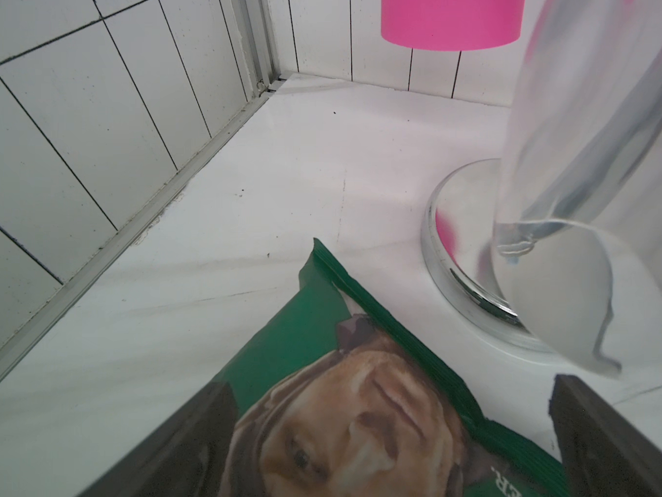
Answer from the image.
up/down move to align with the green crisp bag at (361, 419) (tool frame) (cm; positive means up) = -2.9
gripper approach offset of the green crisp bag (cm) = 1.1
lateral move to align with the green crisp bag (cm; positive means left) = +0.6
